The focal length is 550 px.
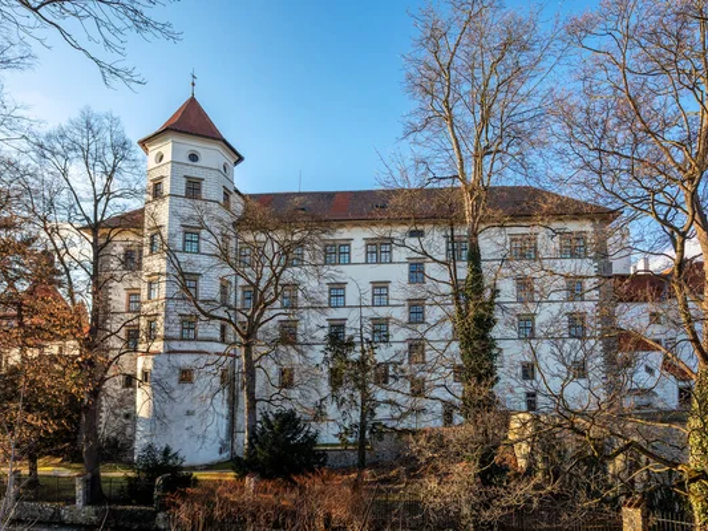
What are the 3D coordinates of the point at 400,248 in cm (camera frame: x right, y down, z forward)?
(258, -92, 3074)

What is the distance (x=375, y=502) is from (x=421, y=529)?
1450mm

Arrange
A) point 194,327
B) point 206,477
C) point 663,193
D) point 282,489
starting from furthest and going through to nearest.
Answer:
point 194,327 > point 206,477 > point 282,489 > point 663,193

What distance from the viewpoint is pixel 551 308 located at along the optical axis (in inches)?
1147

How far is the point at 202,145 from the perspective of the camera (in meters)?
27.9

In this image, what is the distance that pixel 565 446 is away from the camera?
12603 millimetres

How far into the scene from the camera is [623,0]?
37.1 ft

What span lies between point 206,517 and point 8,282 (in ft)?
24.5

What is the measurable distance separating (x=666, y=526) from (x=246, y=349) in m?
13.3

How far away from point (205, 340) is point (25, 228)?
1759 centimetres

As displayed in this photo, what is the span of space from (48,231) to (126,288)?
40.2ft

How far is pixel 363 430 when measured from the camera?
2042cm

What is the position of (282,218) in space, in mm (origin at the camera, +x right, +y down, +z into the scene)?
(-2736, -1800, 21116)

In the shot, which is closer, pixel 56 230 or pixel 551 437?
pixel 551 437

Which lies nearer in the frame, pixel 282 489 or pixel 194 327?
pixel 282 489

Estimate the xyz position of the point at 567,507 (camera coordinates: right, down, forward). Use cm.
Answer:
(465, 527, 1206)

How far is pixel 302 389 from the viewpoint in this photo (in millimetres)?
26679

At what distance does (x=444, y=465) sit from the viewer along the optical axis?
12578 millimetres

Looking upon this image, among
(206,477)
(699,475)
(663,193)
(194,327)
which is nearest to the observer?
(699,475)

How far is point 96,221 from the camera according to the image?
19.8 m

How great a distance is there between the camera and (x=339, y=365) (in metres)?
21.1

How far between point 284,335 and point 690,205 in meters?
14.1

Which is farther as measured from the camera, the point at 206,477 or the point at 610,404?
the point at 206,477
